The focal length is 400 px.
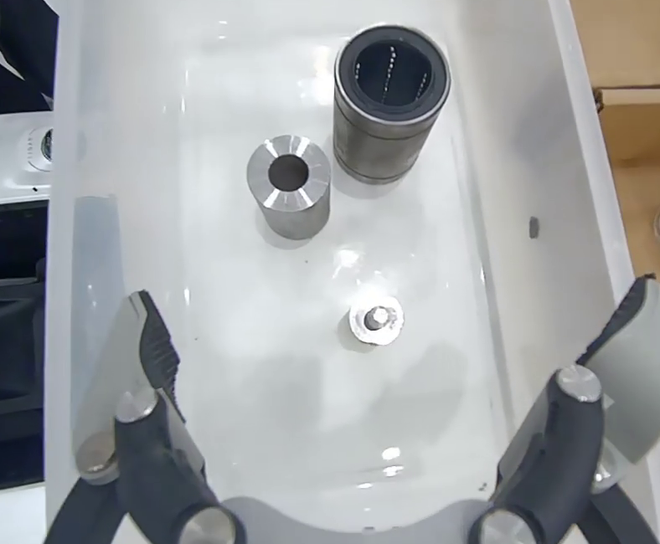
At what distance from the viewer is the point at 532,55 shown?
0.163m

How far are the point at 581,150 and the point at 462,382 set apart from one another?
136mm

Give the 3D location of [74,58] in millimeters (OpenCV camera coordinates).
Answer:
(-90, -75, 146)

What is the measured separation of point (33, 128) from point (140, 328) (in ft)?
1.773

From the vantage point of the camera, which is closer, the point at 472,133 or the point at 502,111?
the point at 502,111

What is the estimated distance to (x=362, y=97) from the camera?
6.66 inches

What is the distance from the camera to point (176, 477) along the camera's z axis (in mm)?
74

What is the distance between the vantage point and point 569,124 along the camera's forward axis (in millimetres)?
143

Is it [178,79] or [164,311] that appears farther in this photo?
[178,79]

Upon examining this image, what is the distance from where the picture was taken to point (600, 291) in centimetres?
13.4

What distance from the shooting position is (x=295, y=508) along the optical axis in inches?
8.31

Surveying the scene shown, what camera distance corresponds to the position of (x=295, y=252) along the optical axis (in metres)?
0.231

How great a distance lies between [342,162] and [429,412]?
0.148 metres

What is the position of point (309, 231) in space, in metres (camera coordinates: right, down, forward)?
(-0.012, -0.022, 0.220)

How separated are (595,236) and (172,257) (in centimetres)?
20.7

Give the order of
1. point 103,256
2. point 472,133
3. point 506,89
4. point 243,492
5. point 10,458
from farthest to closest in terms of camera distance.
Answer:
point 10,458 → point 472,133 → point 243,492 → point 506,89 → point 103,256

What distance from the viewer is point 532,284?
0.184 m

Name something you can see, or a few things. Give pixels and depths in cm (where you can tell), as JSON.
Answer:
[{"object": "dark linear bearing", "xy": [389, 105]}, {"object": "clear plastic bin", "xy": [569, 91]}, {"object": "short steel bushing", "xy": [288, 187], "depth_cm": 19.2}]
